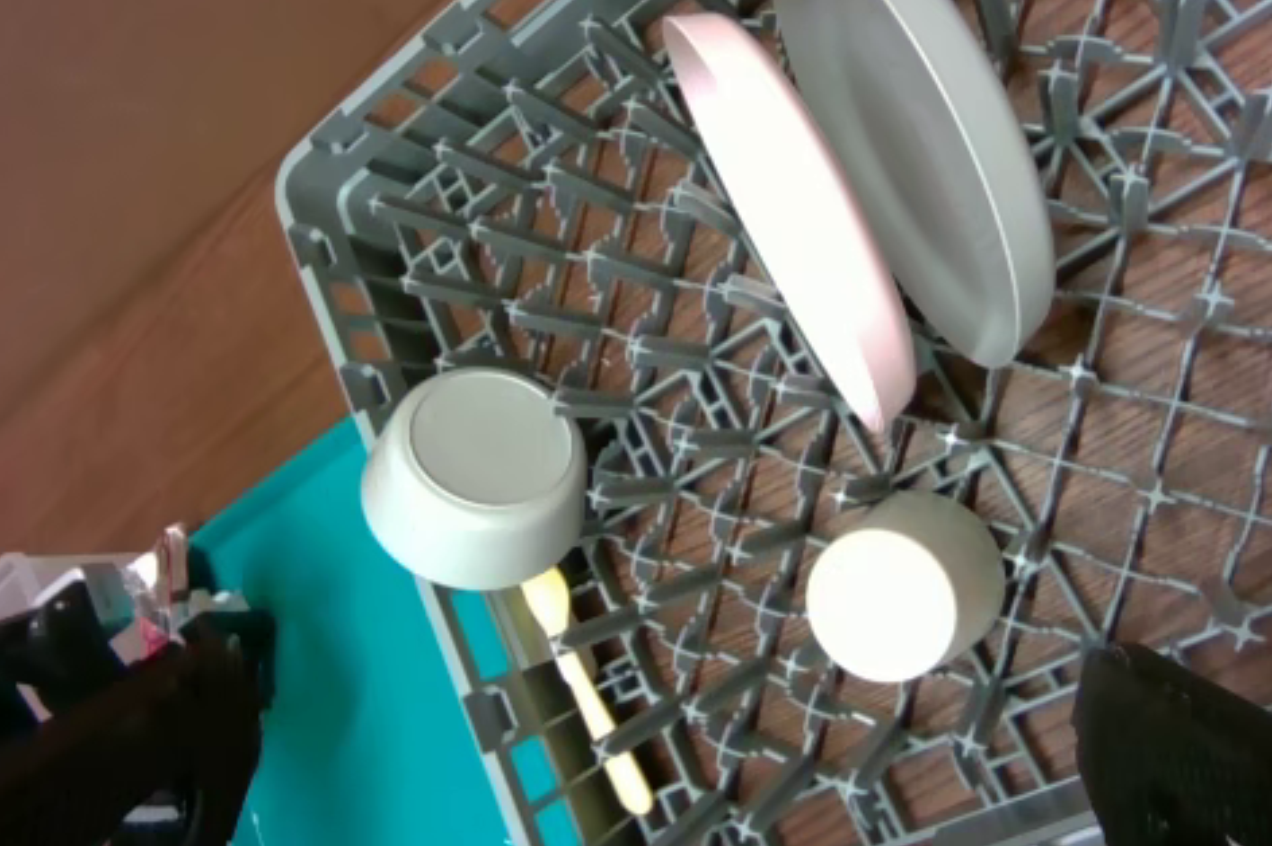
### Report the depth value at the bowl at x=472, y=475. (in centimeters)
About 41.8 centimeters.

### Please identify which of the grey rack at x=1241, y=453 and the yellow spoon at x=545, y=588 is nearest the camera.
Going with the grey rack.

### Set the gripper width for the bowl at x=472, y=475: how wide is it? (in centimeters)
It's about 10.9 centimeters across.

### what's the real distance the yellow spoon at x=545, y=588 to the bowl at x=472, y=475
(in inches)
3.6 inches

